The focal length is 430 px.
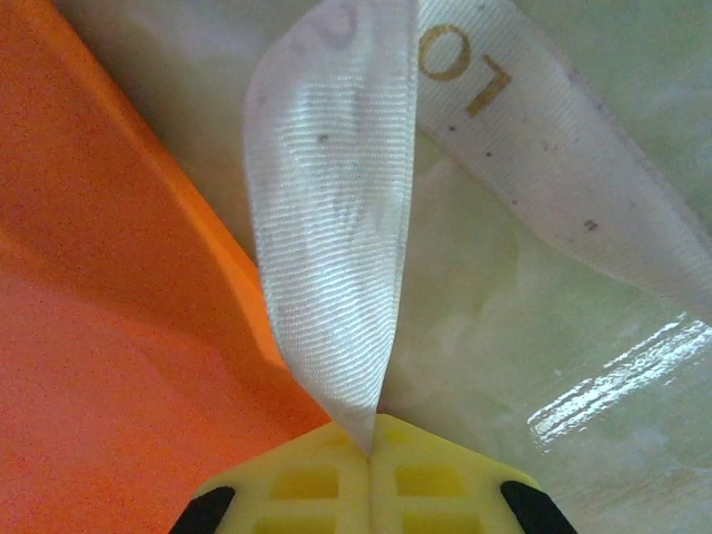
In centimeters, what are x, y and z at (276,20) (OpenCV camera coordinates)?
(-1.6, -4.9, 8.5)

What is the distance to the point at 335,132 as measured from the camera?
76 mm

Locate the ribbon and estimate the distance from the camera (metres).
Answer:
(334,278), 0.078 metres

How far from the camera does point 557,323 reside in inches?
3.68

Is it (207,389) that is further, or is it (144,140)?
(207,389)

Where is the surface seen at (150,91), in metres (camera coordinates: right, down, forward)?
(-0.050, -0.042, 0.102)

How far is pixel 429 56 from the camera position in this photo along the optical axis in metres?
0.077

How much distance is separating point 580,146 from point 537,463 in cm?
8.2

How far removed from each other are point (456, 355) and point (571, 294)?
0.101ft

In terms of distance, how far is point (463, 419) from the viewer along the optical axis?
0.115 metres

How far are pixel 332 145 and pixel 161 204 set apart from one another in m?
0.057

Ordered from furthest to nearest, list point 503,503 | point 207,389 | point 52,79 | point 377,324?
point 207,389 → point 52,79 → point 377,324 → point 503,503

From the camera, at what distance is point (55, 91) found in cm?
10.6

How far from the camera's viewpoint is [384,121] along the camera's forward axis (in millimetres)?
77

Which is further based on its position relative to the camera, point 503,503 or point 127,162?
point 127,162

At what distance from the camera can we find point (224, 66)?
0.305 feet

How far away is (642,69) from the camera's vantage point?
0.069m

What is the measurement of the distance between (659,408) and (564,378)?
0.066 ft
